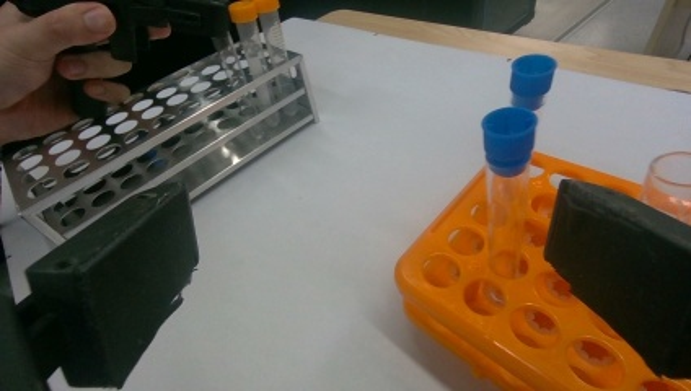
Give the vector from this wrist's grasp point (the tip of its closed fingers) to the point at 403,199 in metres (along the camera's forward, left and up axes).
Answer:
(0.162, -0.036, 0.003)

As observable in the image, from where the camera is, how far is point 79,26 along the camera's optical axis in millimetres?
219

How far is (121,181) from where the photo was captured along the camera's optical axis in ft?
0.931

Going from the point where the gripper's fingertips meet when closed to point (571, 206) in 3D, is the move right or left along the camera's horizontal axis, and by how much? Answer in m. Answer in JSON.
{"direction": "right", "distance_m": 0.040}

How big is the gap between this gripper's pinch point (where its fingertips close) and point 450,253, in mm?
81

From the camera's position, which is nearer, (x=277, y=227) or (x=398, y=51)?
(x=277, y=227)

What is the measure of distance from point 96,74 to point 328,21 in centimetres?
45.1

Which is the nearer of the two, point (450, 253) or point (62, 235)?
point (450, 253)

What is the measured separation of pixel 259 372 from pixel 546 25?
2.293 m

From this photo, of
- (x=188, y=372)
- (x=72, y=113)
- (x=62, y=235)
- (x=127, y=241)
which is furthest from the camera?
(x=72, y=113)

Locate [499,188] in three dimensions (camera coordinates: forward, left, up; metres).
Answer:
(0.128, -0.056, 0.003)

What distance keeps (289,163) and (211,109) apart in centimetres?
8.2

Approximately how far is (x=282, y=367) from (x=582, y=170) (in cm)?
20.4

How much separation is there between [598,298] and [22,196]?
0.321 metres

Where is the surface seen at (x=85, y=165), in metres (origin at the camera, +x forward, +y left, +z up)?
(0.257, 0.190, 0.022)

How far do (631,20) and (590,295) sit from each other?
2.397m

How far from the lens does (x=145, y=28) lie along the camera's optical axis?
26.8 centimetres

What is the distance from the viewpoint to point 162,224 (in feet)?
0.238

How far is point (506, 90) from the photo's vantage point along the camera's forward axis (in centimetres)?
35.1

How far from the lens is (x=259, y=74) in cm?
30.8

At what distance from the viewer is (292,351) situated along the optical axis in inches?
8.12

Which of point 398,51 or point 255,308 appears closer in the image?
point 255,308

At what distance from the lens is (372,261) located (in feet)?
0.787

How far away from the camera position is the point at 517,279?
16.1 cm

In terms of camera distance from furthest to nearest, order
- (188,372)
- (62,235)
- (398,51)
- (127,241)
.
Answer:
(398,51) → (62,235) → (188,372) → (127,241)

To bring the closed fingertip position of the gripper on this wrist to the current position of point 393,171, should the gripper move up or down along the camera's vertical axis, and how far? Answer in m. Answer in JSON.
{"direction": "up", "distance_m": 0.026}

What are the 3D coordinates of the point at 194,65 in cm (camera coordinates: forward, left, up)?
(35.0, 14.9, 12.8)
